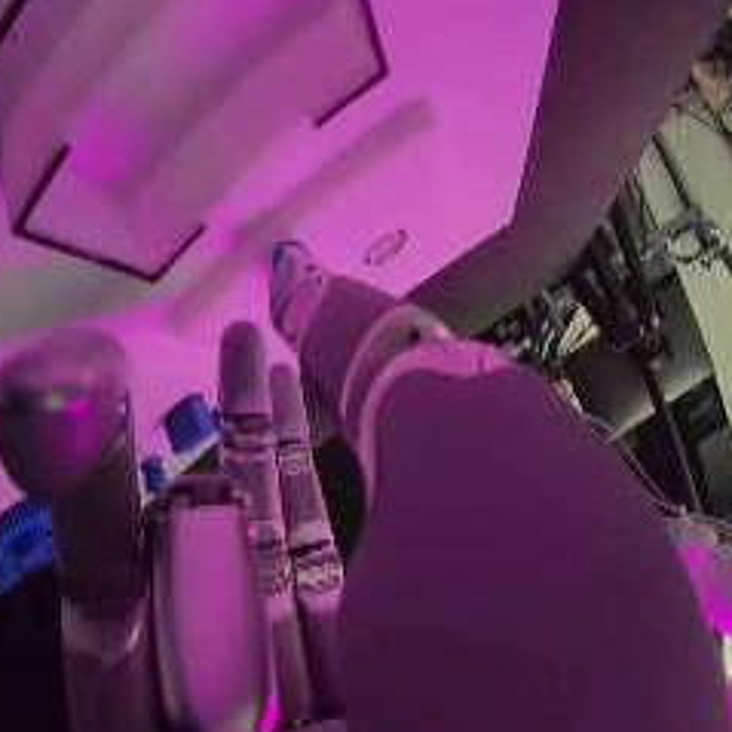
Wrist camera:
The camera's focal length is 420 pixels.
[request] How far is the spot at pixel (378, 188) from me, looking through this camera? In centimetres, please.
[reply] 15.4 cm
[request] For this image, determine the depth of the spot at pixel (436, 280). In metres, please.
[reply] 0.315 m
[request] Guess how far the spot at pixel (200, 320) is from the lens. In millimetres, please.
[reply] 159 mm
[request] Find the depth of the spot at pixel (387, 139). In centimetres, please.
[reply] 13.5 cm
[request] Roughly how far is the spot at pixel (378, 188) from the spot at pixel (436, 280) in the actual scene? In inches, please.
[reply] 6.6 in
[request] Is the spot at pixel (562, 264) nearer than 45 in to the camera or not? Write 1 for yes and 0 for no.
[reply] 1
